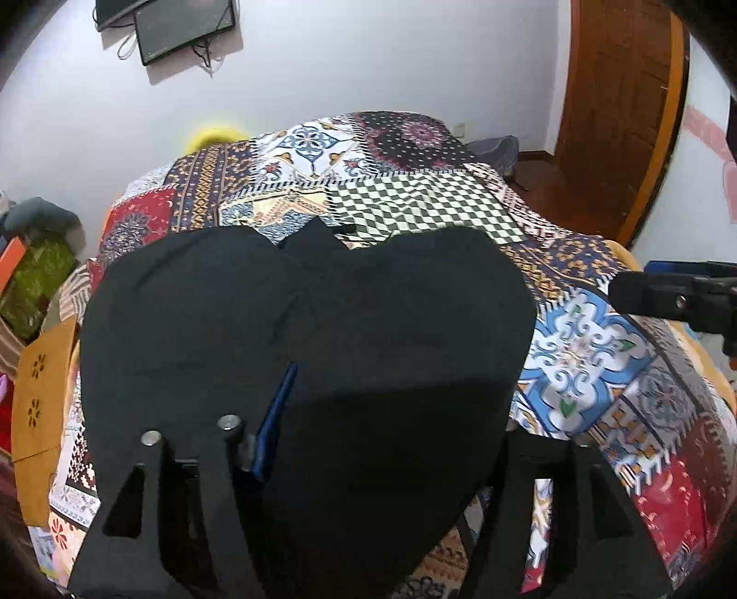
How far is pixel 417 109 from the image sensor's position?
47.69 inches

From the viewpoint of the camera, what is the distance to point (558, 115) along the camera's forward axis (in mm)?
1330

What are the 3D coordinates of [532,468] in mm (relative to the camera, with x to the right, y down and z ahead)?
(44, 46, 56)

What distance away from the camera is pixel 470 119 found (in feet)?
4.361

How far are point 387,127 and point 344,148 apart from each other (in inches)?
4.87

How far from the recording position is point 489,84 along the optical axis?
1167 mm

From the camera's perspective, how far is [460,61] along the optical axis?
103.6 centimetres

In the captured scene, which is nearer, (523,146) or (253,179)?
(253,179)

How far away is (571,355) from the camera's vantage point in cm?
20.3

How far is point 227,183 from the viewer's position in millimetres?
416

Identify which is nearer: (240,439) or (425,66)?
(240,439)

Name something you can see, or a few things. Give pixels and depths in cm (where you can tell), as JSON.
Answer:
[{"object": "large black garment", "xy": [303, 332]}, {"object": "wooden door", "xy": [617, 110]}, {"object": "patchwork bedspread", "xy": [585, 360], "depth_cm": 19.0}, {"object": "wooden stool", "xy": [41, 392]}]

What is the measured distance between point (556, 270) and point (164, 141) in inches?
56.32

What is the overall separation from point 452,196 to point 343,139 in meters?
0.231

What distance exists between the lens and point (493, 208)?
0.409 meters

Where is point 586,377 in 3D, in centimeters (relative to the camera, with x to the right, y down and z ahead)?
(18.1, 6.7, 17.9)

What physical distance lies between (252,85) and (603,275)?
1310mm

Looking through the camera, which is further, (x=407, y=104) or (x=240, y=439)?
(x=407, y=104)
